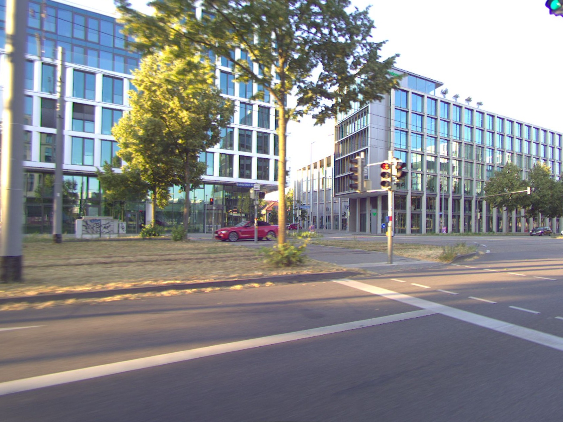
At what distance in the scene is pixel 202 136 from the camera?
1926 cm

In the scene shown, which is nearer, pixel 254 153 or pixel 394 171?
pixel 394 171

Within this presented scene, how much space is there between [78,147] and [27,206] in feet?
25.5

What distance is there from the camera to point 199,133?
17.8 meters

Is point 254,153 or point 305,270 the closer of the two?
point 305,270

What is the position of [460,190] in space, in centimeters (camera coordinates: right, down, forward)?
(3567, -385, 6860)

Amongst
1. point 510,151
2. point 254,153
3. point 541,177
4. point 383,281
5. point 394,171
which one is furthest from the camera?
point 510,151

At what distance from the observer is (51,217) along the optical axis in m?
15.9

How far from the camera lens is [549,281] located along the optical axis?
320 inches

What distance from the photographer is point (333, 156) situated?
71429mm

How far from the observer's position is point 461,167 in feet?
225

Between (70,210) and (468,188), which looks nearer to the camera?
(70,210)

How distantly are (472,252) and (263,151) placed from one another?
1433 inches

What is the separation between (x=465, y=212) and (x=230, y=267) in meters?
75.3

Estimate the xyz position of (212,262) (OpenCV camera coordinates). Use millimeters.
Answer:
(-1902, 1368, 9497)

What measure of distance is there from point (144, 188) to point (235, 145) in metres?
19.1

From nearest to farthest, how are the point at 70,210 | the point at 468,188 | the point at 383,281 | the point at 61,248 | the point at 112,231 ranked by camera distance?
the point at 383,281, the point at 61,248, the point at 112,231, the point at 70,210, the point at 468,188

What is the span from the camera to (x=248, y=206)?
4852 cm

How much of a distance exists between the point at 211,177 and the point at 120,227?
18.1m

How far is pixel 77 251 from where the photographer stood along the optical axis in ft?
40.2

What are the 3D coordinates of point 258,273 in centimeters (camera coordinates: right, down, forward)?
(-50, 131, 750)

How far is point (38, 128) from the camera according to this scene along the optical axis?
35.1m

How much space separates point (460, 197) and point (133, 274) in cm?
7271
